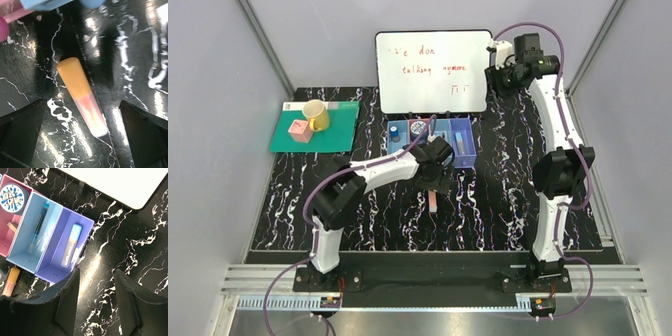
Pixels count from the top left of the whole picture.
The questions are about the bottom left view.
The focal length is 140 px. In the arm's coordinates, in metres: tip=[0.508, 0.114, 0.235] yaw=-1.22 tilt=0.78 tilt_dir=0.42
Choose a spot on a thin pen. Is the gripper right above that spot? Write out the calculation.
Thin pen: pixel (39, 225)
Going straight down, the gripper lands at: (103, 253)
Offset right in the image ≈ -0.169 m
Offset up in the image ≈ 0.073 m
Image right, in the arm's axes = (cos(yaw), sin(yaw)) = (cos(-1.22), sin(-1.22)) = (0.344, -0.939)
Image up, in the arm's axes = (-sin(yaw), cos(yaw)) = (0.939, 0.344)
Move = offset right × image right + offset up × image up = -0.169 × (0.344, -0.939) + 0.073 × (0.939, 0.344) = (0.010, 0.184) m
New position = tip + move = (0.508, 0.114) + (0.010, 0.184) = (0.518, 0.298) m
Distance to move = √(0.010² + 0.184²) = 0.184 m
Lined up (within 0.02 m)? 0.184 ≥ 0.02, so no
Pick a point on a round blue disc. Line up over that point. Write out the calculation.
Round blue disc: pixel (12, 197)
Going straight down, the gripper lands at: (103, 253)
Offset right in the image ≈ -0.193 m
Offset up in the image ≈ 0.127 m
Image right, in the arm's axes = (cos(yaw), sin(yaw)) = (cos(-1.22), sin(-1.22)) = (0.344, -0.939)
Image up, in the arm's axes = (-sin(yaw), cos(yaw)) = (0.939, 0.344)
Move = offset right × image right + offset up × image up = -0.193 × (0.344, -0.939) + 0.127 × (0.939, 0.344) = (0.053, 0.225) m
New position = tip + move = (0.508, 0.114) + (0.053, 0.225) = (0.561, 0.339) m
Distance to move = √(0.053² + 0.225²) = 0.231 m
Lined up already (within 0.02 m)? 0.231 ≥ 0.02, so no
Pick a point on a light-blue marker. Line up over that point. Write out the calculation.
Light-blue marker: pixel (71, 245)
Going straight down, the gripper lands at: (103, 253)
Offset right in the image ≈ -0.081 m
Offset up in the image ≈ 0.021 m
Image right, in the arm's axes = (cos(yaw), sin(yaw)) = (cos(-1.22), sin(-1.22)) = (0.344, -0.939)
Image up, in the arm's axes = (-sin(yaw), cos(yaw)) = (0.939, 0.344)
Move = offset right × image right + offset up × image up = -0.081 × (0.344, -0.939) + 0.021 × (0.939, 0.344) = (-0.008, 0.083) m
New position = tip + move = (0.508, 0.114) + (-0.008, 0.083) = (0.500, 0.197) m
Distance to move = √((-0.008)² + 0.083²) = 0.083 m
Lined up already (within 0.02 m)? 0.083 ≥ 0.02, so no
